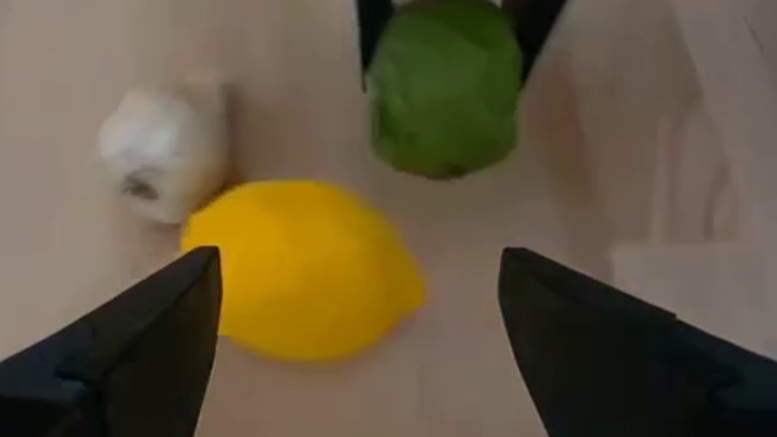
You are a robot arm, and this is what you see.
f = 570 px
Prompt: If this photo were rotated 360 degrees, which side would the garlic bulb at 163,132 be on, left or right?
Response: Left.

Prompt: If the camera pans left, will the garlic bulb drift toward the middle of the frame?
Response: Yes.

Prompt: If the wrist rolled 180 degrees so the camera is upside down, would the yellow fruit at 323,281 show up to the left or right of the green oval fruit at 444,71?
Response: Right.

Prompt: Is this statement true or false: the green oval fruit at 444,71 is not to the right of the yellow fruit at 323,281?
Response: False.

